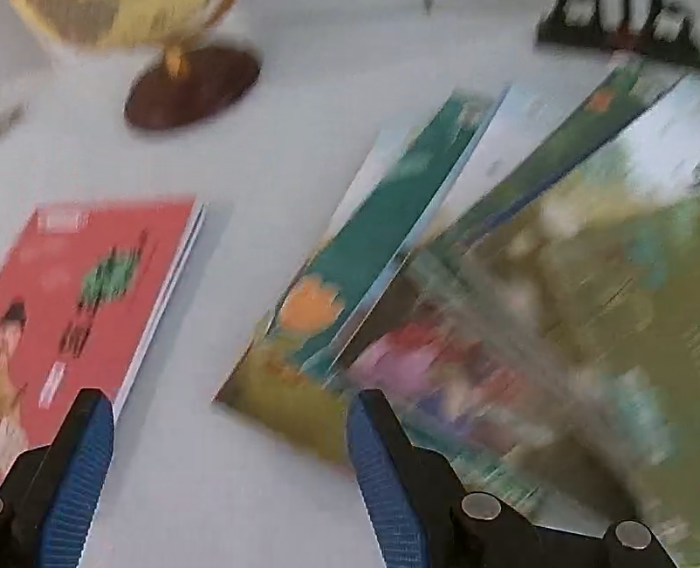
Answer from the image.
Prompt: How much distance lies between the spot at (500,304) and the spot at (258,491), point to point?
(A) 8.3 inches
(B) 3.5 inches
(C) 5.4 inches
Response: C

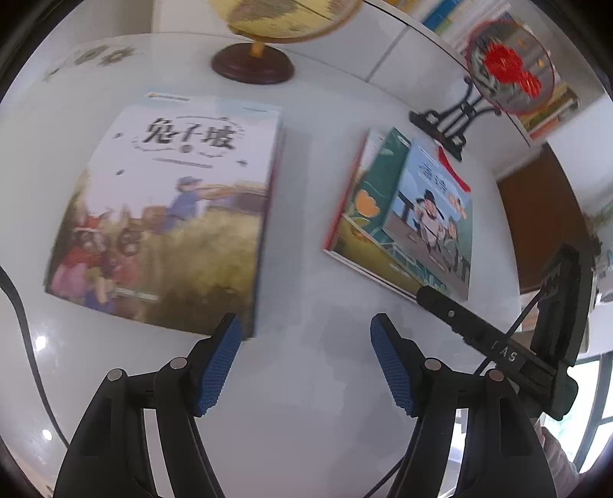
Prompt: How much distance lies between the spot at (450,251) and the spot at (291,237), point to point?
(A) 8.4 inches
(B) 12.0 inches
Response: A

